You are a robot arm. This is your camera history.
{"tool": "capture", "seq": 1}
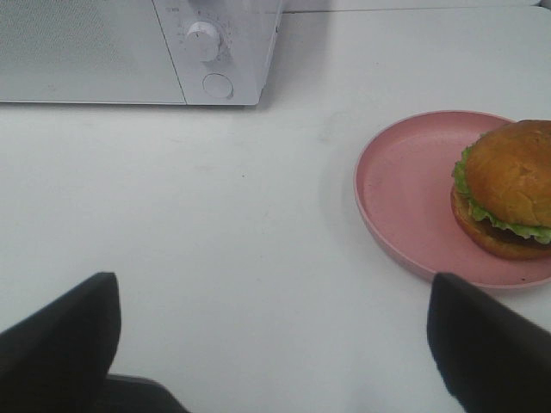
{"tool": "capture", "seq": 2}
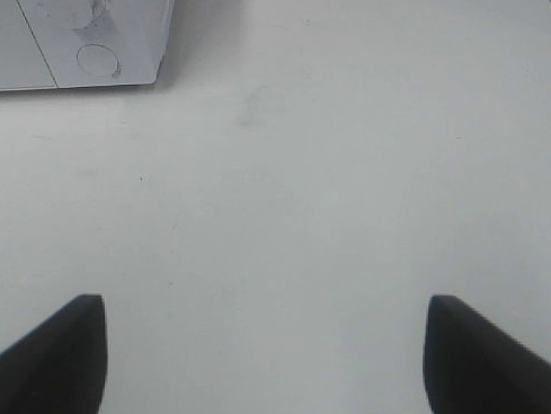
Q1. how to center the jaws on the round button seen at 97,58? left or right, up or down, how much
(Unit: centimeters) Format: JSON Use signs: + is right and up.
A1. {"right_cm": -14.1, "up_cm": 0.1}

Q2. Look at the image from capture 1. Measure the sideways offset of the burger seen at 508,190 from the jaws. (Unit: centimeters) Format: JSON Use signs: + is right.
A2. {"right_cm": 17.8}

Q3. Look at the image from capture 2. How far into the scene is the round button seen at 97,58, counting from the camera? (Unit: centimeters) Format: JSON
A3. {"value_cm": 49.6}

